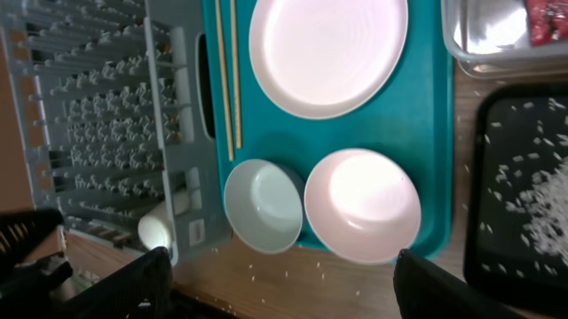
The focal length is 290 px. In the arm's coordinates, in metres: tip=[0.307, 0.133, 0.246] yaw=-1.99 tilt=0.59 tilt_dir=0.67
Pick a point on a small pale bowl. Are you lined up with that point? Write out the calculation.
Small pale bowl: at (361, 200)
Going straight down, the gripper lands at: (393, 165)
Gap right in the picture ≈ -0.040 m
Gap up in the picture ≈ -0.054 m
Picture right, in the arm's axes = (cos(yaw), sin(yaw)) = (cos(-1.99), sin(-1.99)) = (-0.407, -0.913)
Picture up, in the arm's axes = (-sin(yaw), cos(yaw)) = (0.913, -0.407)
Move = gap right × picture right + gap up × picture up = -0.040 × (-0.407, -0.913) + (-0.054) × (0.913, -0.407) = (-0.033, 0.058) m
Goal = tip + move = (0.307, 0.133) + (-0.033, 0.058) = (0.274, 0.191) m
Distance to move = √((-0.033)² + 0.058²) = 0.067 m
Lined up (within 0.02 m)? 0.067 ≥ 0.02, so no
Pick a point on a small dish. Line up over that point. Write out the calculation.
Small dish: at (326, 43)
Going straight down, the gripper lands at: (393, 165)
Gap right in the picture ≈ -0.090 m
Gap up in the picture ≈ 0.125 m
Picture right, in the arm's axes = (cos(yaw), sin(yaw)) = (cos(-1.99), sin(-1.99)) = (-0.407, -0.913)
Picture up, in the arm's axes = (-sin(yaw), cos(yaw)) = (0.913, -0.407)
Move = gap right × picture right + gap up × picture up = -0.090 × (-0.407, -0.913) + 0.125 × (0.913, -0.407) = (0.151, 0.031) m
Goal = tip + move = (0.307, 0.133) + (0.151, 0.031) = (0.458, 0.164) m
Distance to move = √(0.151² + 0.031²) = 0.154 m
Lined up to begin with (within 0.02 m)? 0.154 ≥ 0.02, so no
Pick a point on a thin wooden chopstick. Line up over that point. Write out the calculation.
Thin wooden chopstick: at (229, 124)
Going straight down, the gripper lands at: (393, 165)
Gap right in the picture ≈ -0.237 m
Gap up in the picture ≈ 0.029 m
Picture right, in the arm's axes = (cos(yaw), sin(yaw)) = (cos(-1.99), sin(-1.99)) = (-0.407, -0.913)
Picture up, in the arm's axes = (-sin(yaw), cos(yaw)) = (0.913, -0.407)
Move = gap right × picture right + gap up × picture up = -0.237 × (-0.407, -0.913) + 0.029 × (0.913, -0.407) = (0.123, 0.205) m
Goal = tip + move = (0.307, 0.133) + (0.123, 0.205) = (0.430, 0.338) m
Distance to move = √(0.123² + 0.205²) = 0.239 m
Lined up to begin with (within 0.02 m)? 0.239 ≥ 0.02, so no
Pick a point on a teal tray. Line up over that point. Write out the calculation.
Teal tray: at (401, 125)
Going straight down, the gripper lands at: (393, 165)
Gap right in the picture ≈ -0.002 m
Gap up in the picture ≈ 0.035 m
Picture right, in the arm's axes = (cos(yaw), sin(yaw)) = (cos(-1.99), sin(-1.99)) = (-0.407, -0.913)
Picture up, in the arm's axes = (-sin(yaw), cos(yaw)) = (0.913, -0.407)
Move = gap right × picture right + gap up × picture up = -0.002 × (-0.407, -0.913) + 0.035 × (0.913, -0.407) = (0.033, -0.012) m
Goal = tip + move = (0.307, 0.133) + (0.033, -0.012) = (0.340, 0.121) m
Distance to move = √(0.033² + (-0.012)²) = 0.035 m
Lined up to begin with (within 0.02 m)? 0.035 ≥ 0.02, so no
